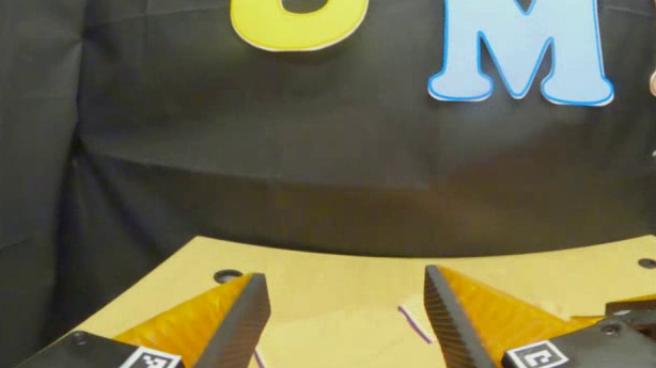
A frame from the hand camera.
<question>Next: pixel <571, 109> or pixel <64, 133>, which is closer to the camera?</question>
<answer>Pixel <571, 109>.</answer>
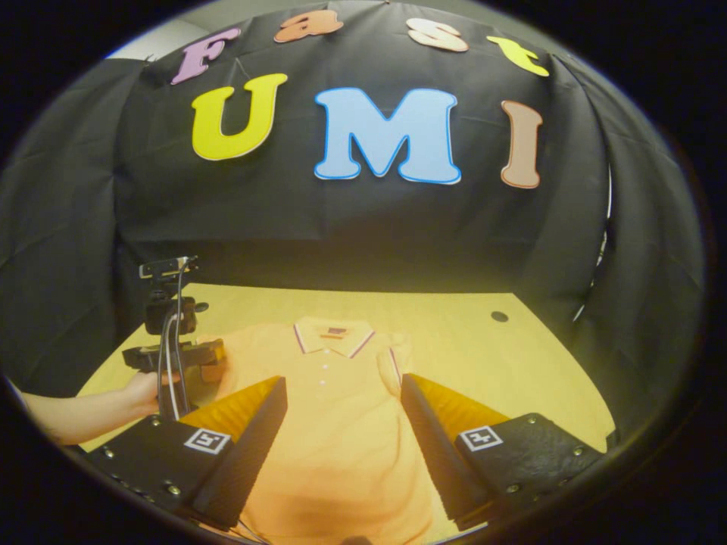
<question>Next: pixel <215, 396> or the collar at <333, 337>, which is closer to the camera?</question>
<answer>Pixel <215, 396>.</answer>
